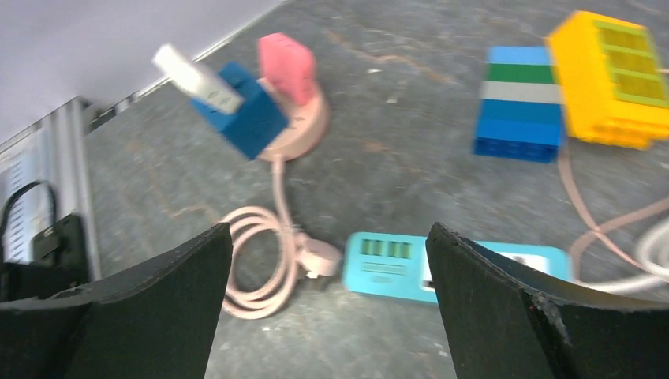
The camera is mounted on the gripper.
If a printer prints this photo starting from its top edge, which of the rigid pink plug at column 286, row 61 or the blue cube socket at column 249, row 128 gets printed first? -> the rigid pink plug
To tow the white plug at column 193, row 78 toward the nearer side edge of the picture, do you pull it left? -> yes
